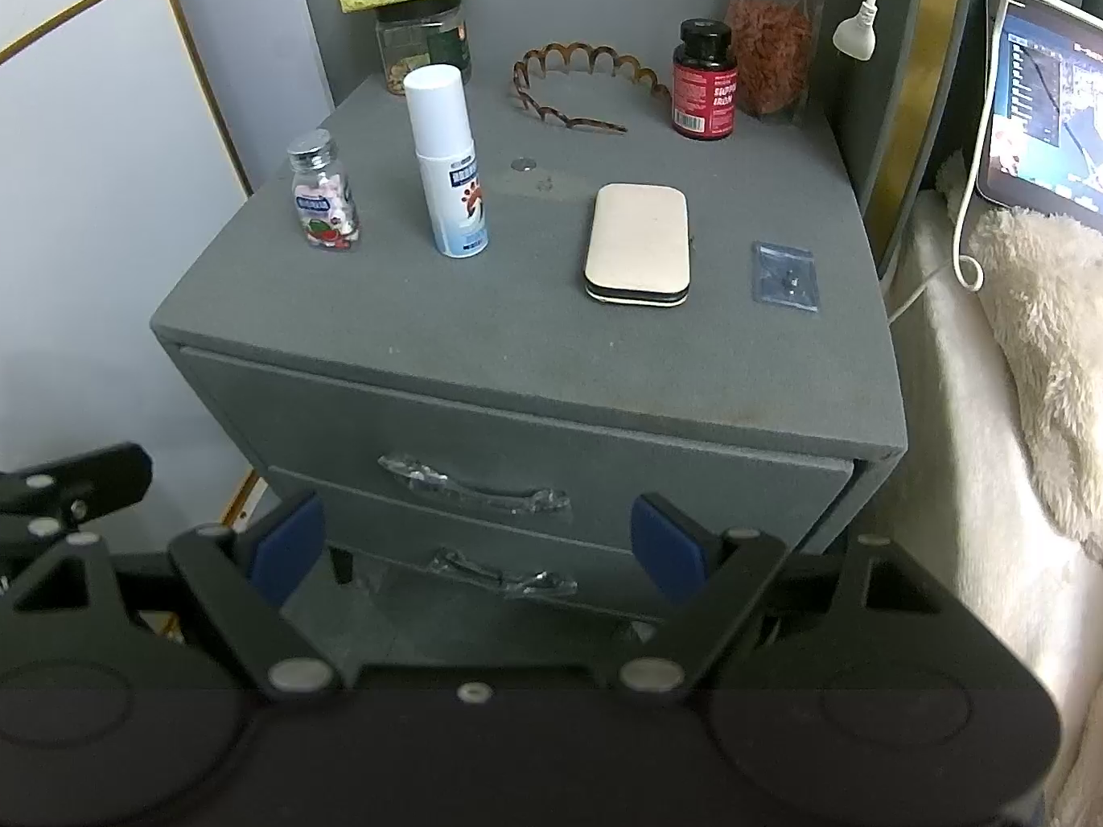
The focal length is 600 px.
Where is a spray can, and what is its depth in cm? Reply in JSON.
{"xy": [434, 89], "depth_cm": 28.5}
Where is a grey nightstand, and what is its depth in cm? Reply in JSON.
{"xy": [484, 368], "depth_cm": 31.0}
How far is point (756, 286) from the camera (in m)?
0.321
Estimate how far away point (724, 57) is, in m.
0.386
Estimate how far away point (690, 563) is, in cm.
9.1
